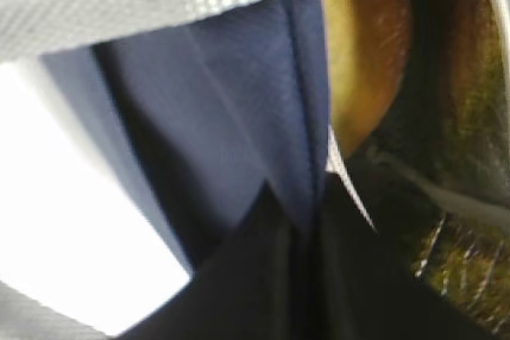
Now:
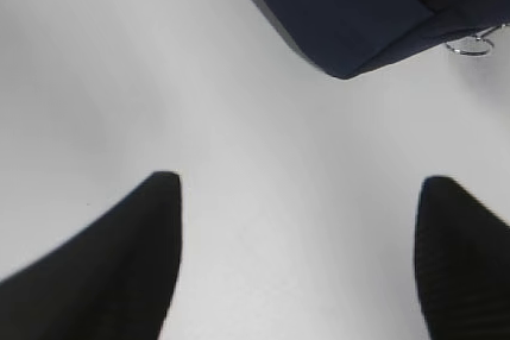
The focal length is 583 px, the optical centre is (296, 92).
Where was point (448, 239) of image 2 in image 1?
on the gripper
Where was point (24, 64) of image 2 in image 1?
out of view
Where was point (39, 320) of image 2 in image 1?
on the gripper
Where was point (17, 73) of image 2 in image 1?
out of view
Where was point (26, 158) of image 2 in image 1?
out of view
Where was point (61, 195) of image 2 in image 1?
out of view
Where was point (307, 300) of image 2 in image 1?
out of view
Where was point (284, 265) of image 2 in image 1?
out of view
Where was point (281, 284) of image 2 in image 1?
out of view
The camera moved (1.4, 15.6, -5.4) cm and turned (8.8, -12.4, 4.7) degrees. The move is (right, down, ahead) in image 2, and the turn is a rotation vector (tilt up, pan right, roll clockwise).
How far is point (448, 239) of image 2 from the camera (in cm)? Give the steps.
In image 1: it moves with the camera, so can't triangulate
Depth by eye ≈ 10.0 cm
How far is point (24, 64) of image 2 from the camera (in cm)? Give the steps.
In image 1: out of view, so can't triangulate
Depth by eye ≈ 32.6 cm
